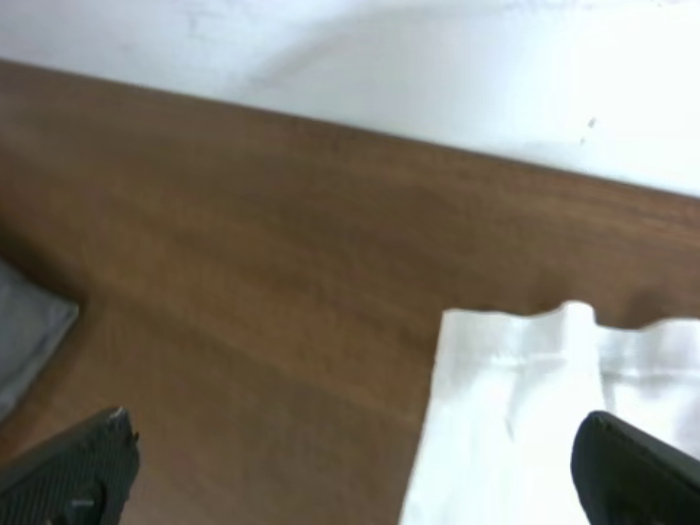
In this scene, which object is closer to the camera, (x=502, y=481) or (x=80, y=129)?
(x=502, y=481)

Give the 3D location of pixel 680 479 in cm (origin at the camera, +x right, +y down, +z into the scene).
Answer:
(4.7, 3.1, 6.6)

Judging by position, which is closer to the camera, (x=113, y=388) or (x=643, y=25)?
(x=643, y=25)

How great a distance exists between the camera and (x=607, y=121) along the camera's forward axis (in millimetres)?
209

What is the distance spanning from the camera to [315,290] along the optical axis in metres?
0.25

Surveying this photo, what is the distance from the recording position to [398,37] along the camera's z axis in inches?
8.70

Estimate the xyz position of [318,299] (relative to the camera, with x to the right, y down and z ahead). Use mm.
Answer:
(-16, 19, 243)

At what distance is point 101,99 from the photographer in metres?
0.38

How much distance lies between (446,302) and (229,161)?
171 mm

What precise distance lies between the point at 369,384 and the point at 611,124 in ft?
0.52

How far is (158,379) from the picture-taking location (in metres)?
0.25

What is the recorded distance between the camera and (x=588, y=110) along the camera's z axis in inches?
8.19

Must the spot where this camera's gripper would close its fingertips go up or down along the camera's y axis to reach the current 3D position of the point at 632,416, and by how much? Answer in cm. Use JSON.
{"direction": "down", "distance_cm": 2.3}

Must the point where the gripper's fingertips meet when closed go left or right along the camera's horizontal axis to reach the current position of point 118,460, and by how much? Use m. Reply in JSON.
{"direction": "left", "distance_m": 0.044}

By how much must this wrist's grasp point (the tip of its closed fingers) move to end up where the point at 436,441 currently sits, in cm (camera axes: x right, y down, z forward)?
(3.4, 3.8, 9.6)

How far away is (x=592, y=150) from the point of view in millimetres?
227

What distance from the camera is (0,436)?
0.854 ft

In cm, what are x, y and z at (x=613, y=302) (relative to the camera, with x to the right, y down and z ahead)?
(11.4, 1.7, 20.2)

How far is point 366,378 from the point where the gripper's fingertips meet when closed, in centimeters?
12.4

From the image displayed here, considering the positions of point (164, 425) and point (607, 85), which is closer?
point (607, 85)

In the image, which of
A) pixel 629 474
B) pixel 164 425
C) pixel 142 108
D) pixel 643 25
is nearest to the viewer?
pixel 629 474

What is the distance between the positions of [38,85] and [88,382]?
1.000 ft

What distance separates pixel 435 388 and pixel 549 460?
5.2 cm

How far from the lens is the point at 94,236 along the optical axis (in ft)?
1.02

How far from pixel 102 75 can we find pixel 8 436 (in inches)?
11.19

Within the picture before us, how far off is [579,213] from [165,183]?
251mm

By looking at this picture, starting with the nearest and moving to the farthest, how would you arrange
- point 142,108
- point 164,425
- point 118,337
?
1. point 164,425
2. point 118,337
3. point 142,108
